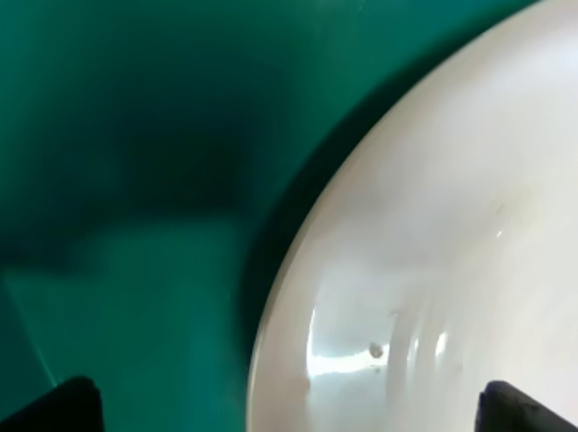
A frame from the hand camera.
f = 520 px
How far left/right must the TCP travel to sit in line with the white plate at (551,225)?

64 mm to the right

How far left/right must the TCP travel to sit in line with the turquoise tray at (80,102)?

43 mm to the left

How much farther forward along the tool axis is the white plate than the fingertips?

Approx. 41 mm

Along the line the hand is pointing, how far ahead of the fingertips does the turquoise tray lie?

Approx. 37 mm

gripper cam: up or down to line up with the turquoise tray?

Up

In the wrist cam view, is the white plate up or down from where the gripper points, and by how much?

16 mm up

